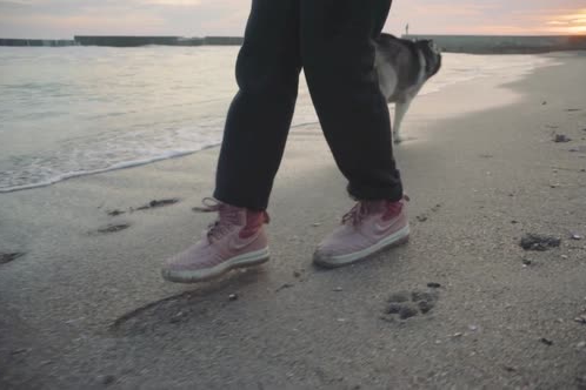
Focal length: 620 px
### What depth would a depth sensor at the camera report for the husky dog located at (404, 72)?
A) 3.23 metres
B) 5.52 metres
A

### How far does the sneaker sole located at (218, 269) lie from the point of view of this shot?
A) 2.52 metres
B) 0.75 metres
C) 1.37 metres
C

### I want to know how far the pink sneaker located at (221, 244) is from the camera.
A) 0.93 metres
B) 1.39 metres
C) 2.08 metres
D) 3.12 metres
B

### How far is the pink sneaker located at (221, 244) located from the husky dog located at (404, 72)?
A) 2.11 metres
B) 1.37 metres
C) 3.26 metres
A

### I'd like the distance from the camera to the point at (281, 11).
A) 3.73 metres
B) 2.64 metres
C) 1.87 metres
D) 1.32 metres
D

